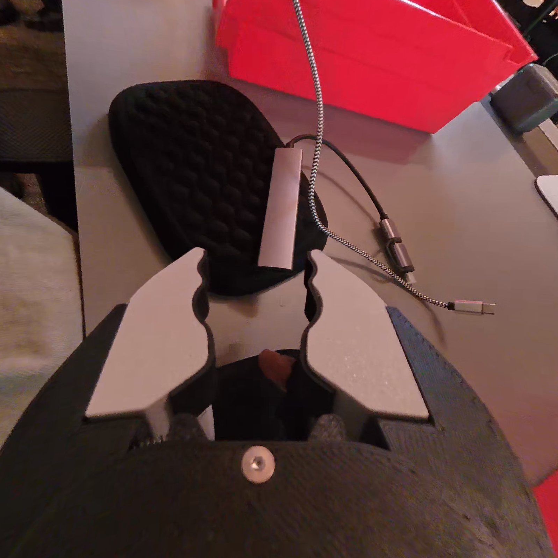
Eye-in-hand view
[request] Which is nearer to the camera, would you say: pixel (443, 286) or pixel (546, 301)? Tell me briefly.
[reply] I'd say pixel (443, 286).
[request] From where this photo was taken, how far away is pixel (285, 74)? Tell me briefly.
[reply] Maybe 27.0 centimeters.
[request] From where the camera sits, does pixel (65, 297) lie nearer than pixel (57, 16)?
[reply] Yes
[request] What's the distance to pixel (515, 332) from the camera position? Tell me briefly.
[reply] 27.6 centimeters.
[request] Please determine how far apart pixel (57, 16) and pixel (443, 286) are. Tell me briefly.
[reply] Roughly 181.7 centimeters.
